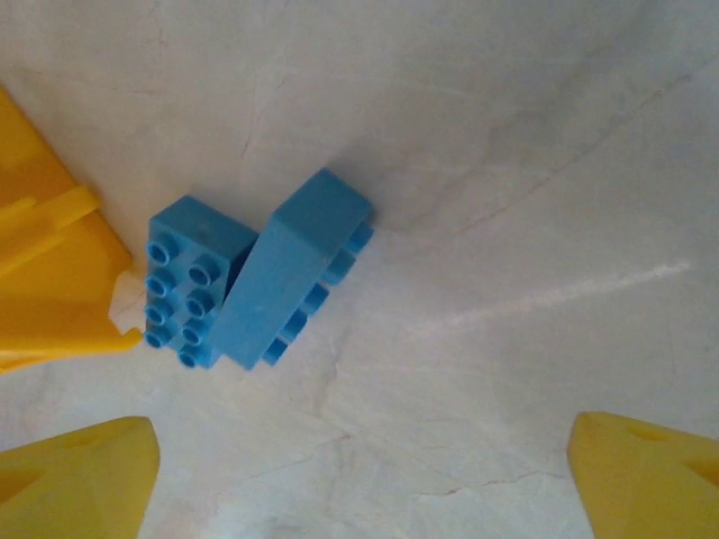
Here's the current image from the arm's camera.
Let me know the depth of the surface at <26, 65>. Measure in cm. 15.0 cm.
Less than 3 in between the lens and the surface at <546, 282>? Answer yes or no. No.
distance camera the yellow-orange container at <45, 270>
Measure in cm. 15.3 cm.
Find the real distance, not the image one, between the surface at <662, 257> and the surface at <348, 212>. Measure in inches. 3.2 in.
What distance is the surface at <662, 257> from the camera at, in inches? 4.4 in.
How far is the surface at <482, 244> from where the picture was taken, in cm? 12.8 cm.
